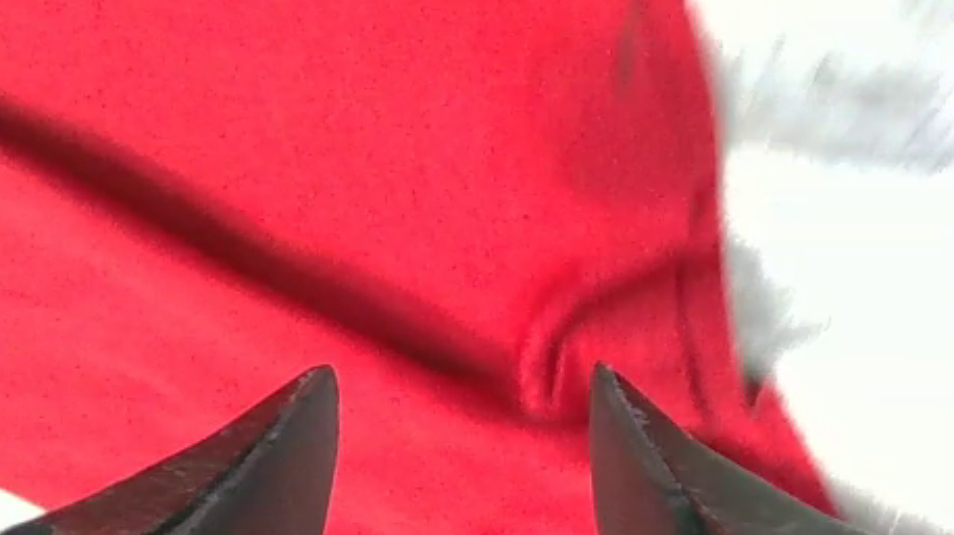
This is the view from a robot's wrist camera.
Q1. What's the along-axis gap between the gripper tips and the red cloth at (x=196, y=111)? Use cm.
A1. 9.3cm

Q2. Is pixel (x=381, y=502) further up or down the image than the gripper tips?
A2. down

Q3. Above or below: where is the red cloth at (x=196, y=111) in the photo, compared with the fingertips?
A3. above

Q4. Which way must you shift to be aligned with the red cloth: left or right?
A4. left

